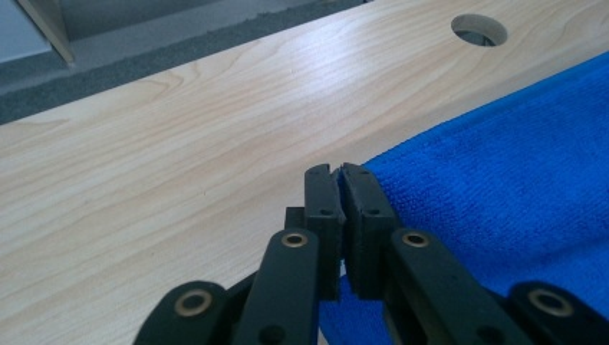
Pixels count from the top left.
how far away is pixel column 273, row 181 from pixel column 135, row 68
Measure in centimetres. Tell me briefly.
Looks like 114.3 centimetres.
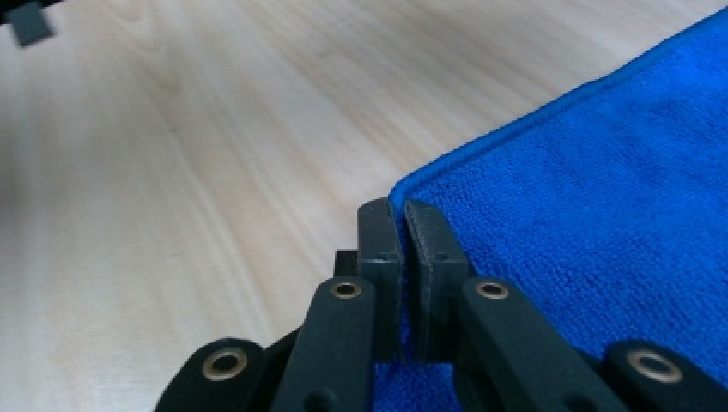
how far away is the cloth at column 601, row 172 from pixel column 630, row 242
Measure in centimetres. Tell me briefly.
Looks like 2.9 centimetres.
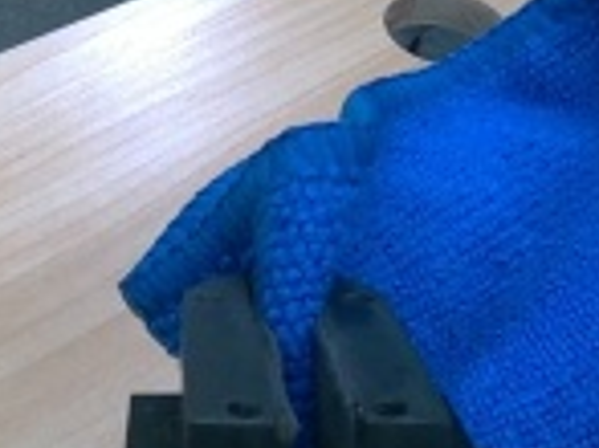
how far away is pixel column 527, row 344 from pixel column 307, row 246
Measure in centimetres. Tell me briefly.
Looks like 3.9 centimetres.
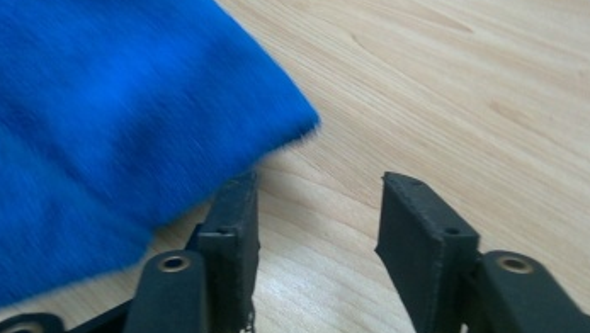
how far away is the blue cloth at column 56, row 119 from pixel column 298, row 84
Measure in centimetres. Tell me briefly.
Looks like 12.7 centimetres.
